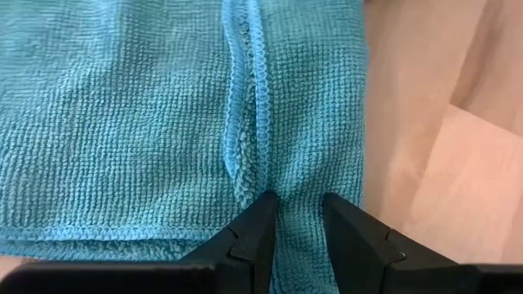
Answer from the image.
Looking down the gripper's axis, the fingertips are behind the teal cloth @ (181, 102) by 0.015 meters.
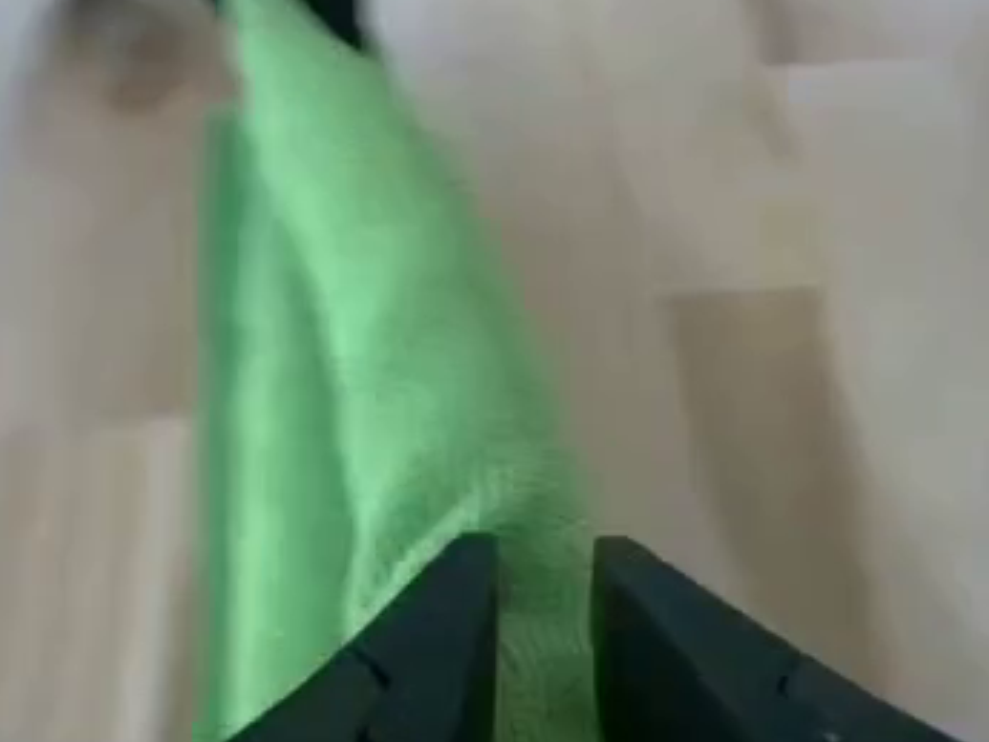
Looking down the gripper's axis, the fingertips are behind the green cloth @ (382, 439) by 0.022 meters.
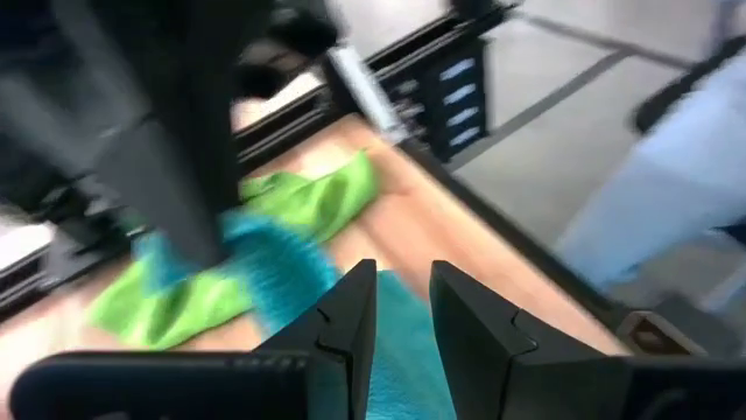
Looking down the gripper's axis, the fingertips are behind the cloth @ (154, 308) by 0.218 meters.
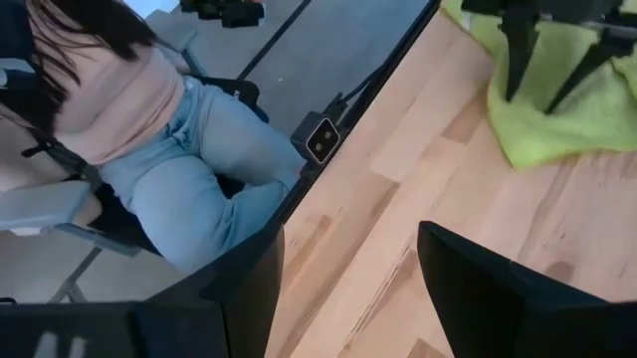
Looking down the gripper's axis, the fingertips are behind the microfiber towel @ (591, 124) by 0.206 meters.
